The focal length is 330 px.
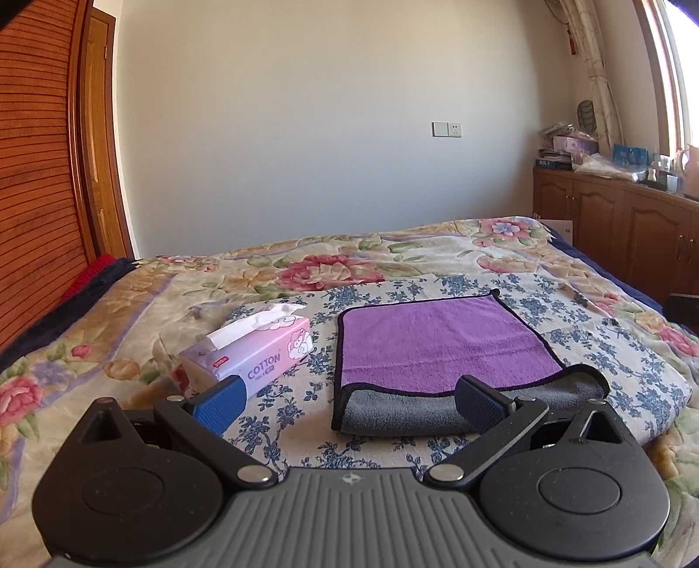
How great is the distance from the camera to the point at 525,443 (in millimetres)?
74

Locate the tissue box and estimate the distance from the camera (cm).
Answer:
(258, 349), 35.6 cm

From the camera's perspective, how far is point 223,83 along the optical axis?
1.355 m

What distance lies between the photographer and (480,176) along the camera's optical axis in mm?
1674

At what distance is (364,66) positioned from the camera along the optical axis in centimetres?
138.9

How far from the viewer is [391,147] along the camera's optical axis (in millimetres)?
1593

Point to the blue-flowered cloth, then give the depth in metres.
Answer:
(629, 354), 0.340 metres

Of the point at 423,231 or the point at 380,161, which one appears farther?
the point at 380,161

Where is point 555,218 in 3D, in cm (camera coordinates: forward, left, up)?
(153.6, -114.8, 47.6)

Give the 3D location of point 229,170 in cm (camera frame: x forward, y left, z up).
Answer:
(157.1, 67.0, 71.7)

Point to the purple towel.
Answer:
(441, 344)

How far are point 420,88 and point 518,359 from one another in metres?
1.648

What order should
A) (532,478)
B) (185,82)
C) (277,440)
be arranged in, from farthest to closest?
(185,82) → (277,440) → (532,478)

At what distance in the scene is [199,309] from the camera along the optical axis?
25.42 inches

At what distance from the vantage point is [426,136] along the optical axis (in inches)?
62.00

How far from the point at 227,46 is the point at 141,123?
660 millimetres

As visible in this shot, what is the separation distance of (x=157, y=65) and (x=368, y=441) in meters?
2.099

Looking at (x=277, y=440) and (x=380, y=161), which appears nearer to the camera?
(x=277, y=440)

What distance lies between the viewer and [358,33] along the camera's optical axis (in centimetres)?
129.9

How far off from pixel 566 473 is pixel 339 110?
5.842 ft
